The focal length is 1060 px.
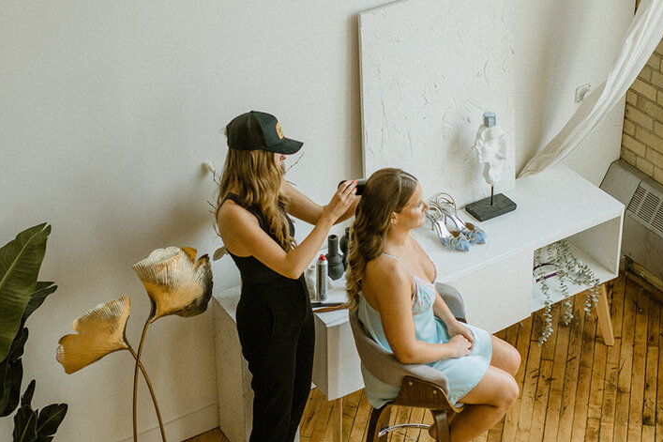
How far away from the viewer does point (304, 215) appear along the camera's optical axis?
13.0 ft

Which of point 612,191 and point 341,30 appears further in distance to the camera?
point 612,191

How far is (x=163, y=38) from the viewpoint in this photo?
149 inches

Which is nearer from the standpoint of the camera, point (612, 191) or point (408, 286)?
point (408, 286)

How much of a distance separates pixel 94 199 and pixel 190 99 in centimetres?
52

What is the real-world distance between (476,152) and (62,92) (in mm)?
1934

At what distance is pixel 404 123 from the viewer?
454cm

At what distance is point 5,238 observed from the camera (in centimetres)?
377

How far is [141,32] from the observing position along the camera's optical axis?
12.3 ft

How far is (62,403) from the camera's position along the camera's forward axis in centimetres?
401

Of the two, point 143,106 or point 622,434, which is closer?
point 143,106

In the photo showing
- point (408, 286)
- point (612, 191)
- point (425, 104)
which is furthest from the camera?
point (612, 191)

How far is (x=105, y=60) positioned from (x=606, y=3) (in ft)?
8.13

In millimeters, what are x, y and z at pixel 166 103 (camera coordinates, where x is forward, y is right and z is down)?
(3913, -611, -434)

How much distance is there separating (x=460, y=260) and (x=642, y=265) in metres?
1.47

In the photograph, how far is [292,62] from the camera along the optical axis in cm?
414

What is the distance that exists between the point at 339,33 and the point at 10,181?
141cm

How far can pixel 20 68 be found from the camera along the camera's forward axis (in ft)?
11.6

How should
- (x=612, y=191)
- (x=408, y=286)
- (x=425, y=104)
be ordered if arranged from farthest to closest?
(x=612, y=191)
(x=425, y=104)
(x=408, y=286)

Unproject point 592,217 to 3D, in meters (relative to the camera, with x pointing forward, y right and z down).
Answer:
(4.83, 1.17, -0.02)

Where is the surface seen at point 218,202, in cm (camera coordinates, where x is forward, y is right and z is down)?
(380, -41, -7)

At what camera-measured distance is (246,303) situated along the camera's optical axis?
3830mm

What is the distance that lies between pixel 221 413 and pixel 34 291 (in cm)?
134
